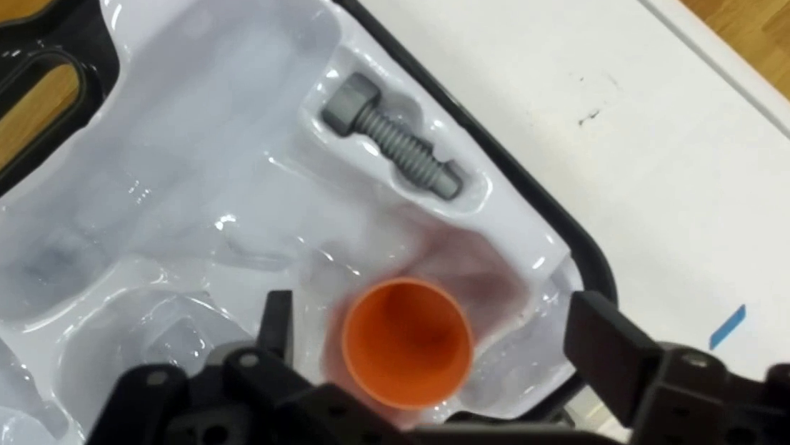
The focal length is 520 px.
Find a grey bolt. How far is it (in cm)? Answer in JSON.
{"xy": [388, 134], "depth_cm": 17.8}
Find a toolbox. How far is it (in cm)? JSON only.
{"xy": [199, 167], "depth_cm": 21.3}
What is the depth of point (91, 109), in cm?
19.0
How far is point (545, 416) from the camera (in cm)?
18.1
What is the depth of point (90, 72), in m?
0.188
